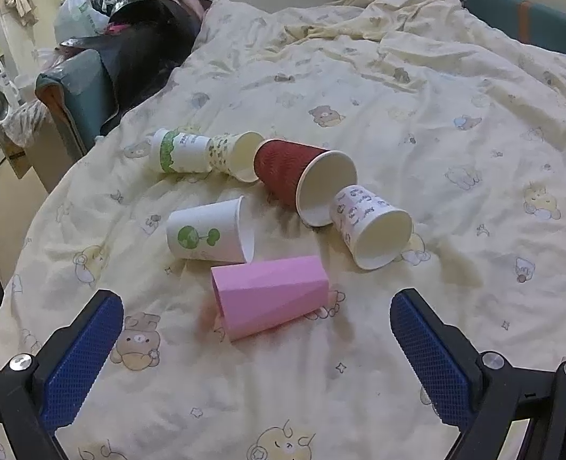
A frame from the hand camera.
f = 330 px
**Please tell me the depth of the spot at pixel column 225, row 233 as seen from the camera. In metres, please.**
Close to 0.311 m.

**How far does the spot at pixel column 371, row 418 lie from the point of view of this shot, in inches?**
Approximately 8.5 in.

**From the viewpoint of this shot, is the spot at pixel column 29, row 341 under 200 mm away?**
no

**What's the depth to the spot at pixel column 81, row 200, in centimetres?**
Its depth is about 40.1 cm.

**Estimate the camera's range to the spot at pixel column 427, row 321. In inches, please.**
It's roughly 3.6 in from the lens.

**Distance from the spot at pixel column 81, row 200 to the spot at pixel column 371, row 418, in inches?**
Around 17.3 in, point to point.

